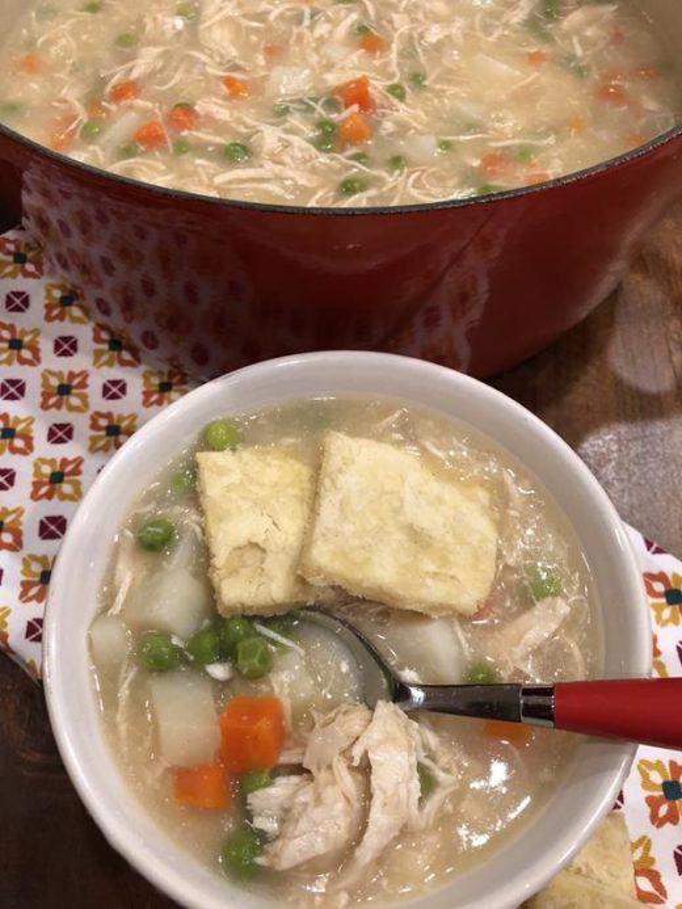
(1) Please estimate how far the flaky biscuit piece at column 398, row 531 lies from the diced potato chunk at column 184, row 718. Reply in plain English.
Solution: 6.1 centimetres
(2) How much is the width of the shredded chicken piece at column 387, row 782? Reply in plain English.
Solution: About 1.4 centimetres across.
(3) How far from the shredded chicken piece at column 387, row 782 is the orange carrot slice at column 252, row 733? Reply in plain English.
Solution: About 3.1 centimetres.
